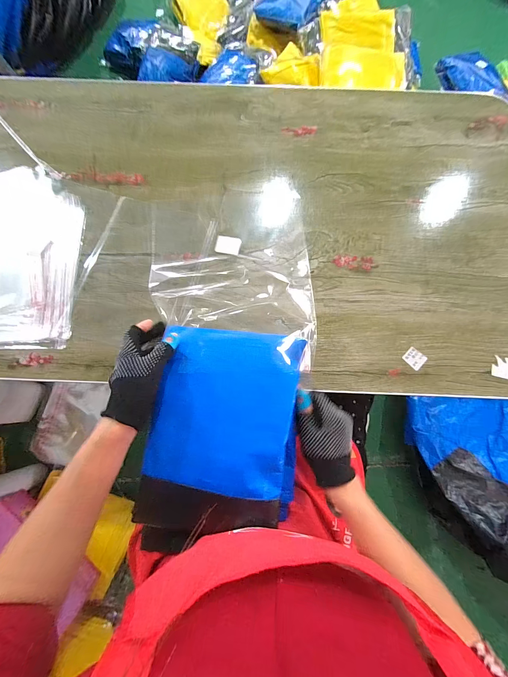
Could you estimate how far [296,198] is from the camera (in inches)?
18.96

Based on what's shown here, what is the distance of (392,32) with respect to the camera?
74.1 cm

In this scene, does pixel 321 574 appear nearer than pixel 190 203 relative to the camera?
Yes

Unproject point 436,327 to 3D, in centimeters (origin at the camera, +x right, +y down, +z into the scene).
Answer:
(29.2, -1.7, 43.0)

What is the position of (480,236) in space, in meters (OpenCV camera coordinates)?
(0.392, -0.175, 0.464)

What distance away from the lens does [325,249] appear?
1.516 feet

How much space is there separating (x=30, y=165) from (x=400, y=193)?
68.3 cm

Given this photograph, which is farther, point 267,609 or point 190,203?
point 190,203

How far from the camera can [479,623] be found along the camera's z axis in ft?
2.41

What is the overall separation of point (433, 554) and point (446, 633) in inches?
30.68

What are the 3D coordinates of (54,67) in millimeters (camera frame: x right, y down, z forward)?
(-864, -1173, 1164)

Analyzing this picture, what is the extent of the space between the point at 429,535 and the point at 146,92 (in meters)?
1.29

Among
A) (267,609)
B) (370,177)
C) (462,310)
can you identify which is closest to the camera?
(267,609)

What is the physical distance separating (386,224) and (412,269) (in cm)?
9.3

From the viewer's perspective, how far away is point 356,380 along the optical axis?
1.355ft

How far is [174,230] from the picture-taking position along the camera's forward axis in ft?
1.54

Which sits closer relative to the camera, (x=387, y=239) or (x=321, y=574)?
(x=321, y=574)

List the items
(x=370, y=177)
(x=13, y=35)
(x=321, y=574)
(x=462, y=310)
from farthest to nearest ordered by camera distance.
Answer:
(x=13, y=35) > (x=370, y=177) > (x=462, y=310) > (x=321, y=574)

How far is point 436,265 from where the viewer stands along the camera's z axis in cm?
45.4

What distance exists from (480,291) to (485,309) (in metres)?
0.03

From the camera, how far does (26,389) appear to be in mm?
768

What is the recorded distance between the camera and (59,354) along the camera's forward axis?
424 mm

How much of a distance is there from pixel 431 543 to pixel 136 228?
3.577 feet
